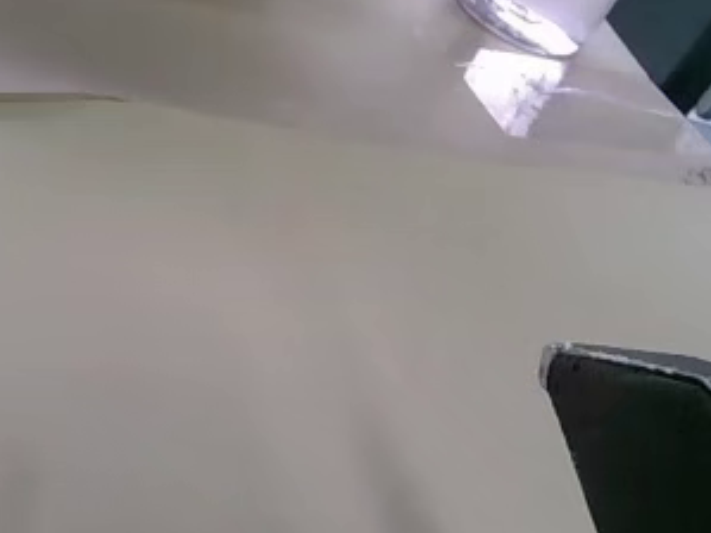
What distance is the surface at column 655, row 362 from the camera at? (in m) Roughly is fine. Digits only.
0.09
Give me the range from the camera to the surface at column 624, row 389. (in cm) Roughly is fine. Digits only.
9
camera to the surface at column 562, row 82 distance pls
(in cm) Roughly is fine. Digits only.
44
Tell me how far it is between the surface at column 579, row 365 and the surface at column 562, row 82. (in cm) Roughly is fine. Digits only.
35
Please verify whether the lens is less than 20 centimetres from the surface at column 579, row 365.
yes
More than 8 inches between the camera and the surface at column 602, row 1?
yes
